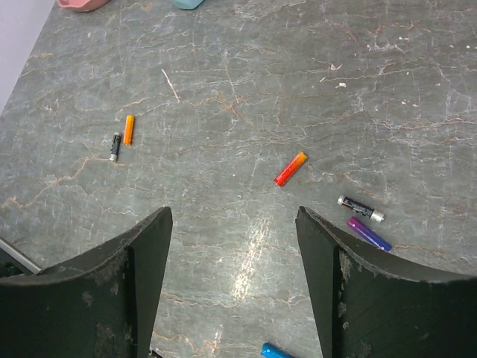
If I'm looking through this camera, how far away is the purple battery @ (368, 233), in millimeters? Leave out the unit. 266
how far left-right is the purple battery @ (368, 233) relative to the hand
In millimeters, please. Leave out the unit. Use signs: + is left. -124
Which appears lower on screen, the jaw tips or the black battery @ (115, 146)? The jaw tips
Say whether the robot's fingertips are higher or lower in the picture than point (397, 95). Lower
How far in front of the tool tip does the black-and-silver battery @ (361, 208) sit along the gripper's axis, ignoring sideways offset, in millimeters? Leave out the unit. 70
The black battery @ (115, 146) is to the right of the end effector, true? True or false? False
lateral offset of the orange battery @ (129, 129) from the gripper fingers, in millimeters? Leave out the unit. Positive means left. 146
